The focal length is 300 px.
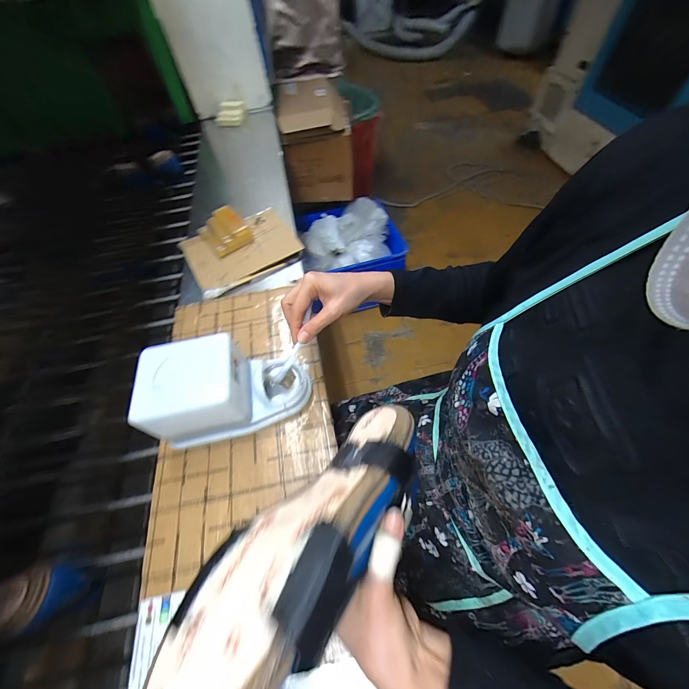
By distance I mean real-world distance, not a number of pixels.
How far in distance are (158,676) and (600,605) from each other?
0.765ft

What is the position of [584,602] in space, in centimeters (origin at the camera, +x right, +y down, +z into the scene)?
(13.1, 14.1, 16.4)

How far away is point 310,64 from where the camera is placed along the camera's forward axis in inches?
72.11

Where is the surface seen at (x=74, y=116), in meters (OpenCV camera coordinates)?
(-0.856, -0.723, 0.953)

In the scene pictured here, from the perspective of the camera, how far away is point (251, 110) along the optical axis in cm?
101.7

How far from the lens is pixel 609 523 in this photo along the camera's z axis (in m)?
0.148

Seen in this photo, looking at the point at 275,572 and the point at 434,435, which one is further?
the point at 434,435

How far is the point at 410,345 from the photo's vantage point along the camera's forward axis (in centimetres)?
135.8

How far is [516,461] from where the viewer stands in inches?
7.89

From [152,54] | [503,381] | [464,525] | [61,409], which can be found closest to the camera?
[503,381]

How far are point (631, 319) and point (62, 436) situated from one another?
2.322 ft

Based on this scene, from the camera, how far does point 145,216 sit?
0.803 meters

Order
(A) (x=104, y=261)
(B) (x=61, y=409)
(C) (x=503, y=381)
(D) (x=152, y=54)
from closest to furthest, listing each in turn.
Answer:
(C) (x=503, y=381) < (B) (x=61, y=409) < (A) (x=104, y=261) < (D) (x=152, y=54)

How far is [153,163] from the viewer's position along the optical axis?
85.4 centimetres

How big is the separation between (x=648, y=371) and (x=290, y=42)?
2.384 m

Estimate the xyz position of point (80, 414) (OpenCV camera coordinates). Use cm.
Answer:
(-44.2, 11.7, 50.3)

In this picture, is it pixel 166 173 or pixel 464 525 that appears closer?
pixel 464 525

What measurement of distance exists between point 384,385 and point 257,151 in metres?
1.022

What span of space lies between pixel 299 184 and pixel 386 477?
1.345 metres

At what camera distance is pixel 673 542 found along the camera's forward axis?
0.416 feet

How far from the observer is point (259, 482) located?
37.3 centimetres

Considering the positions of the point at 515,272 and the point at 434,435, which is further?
the point at 434,435

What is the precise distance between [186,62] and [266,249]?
2.593 feet
